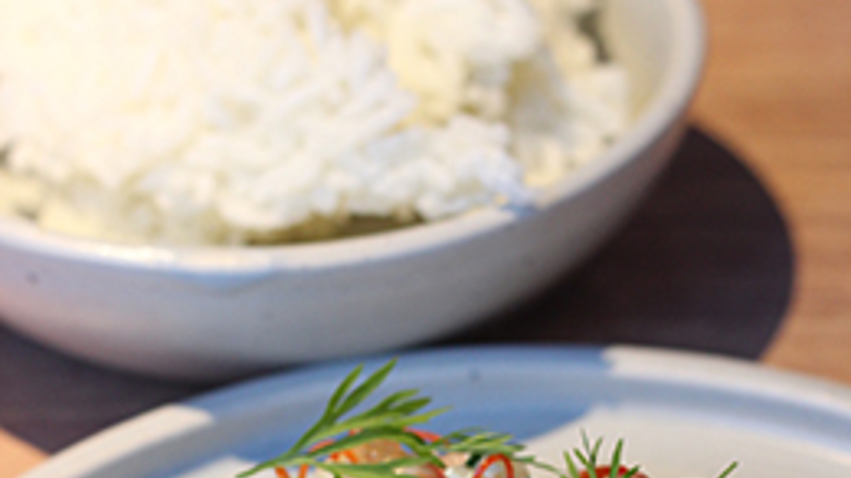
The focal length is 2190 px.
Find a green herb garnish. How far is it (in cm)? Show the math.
Pixel: (387, 430)
Edge pixels: (240, 473), (512, 440)
Span in the image = sqrt((512 - 240)^2 + (473 - 440)^2) = 274 px
Actual span: about 4.7 cm
Distance from the camera = focal length * actual span / span in the image = 2190 * 4.7 / 274 = 37.6 cm
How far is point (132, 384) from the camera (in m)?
0.457
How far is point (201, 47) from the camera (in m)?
0.431
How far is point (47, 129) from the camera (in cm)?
43.4
